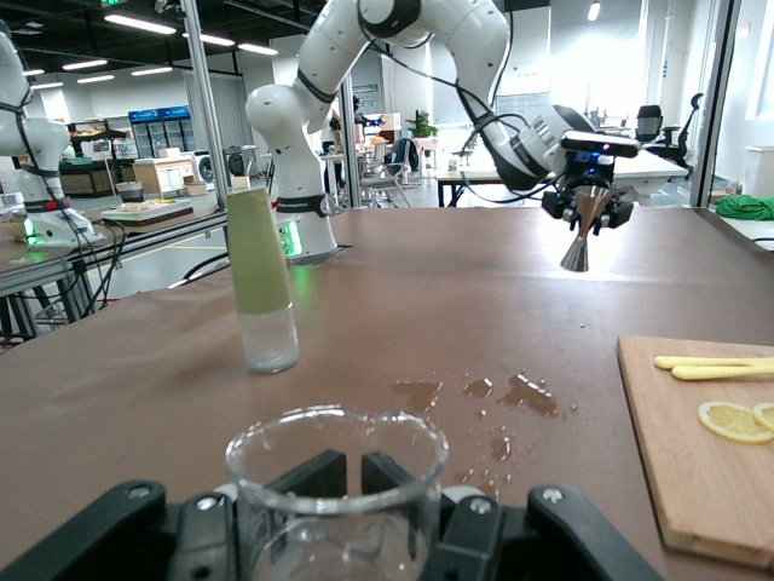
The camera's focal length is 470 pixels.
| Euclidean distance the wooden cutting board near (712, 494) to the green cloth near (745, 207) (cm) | 125.0 |
